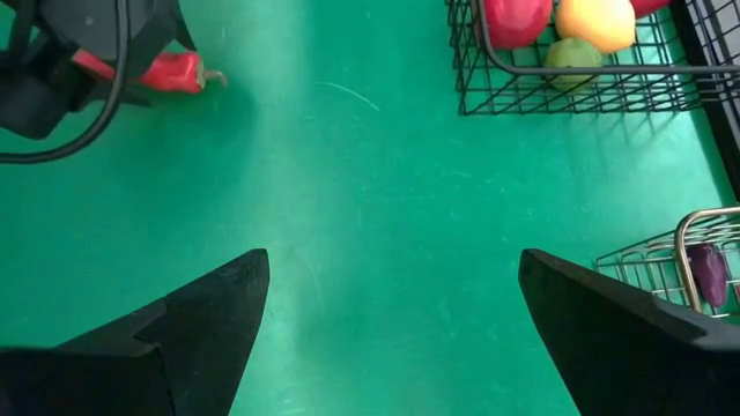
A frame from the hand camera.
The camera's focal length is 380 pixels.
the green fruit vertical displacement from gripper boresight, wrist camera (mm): up 66
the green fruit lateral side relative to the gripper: right
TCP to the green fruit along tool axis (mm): 274
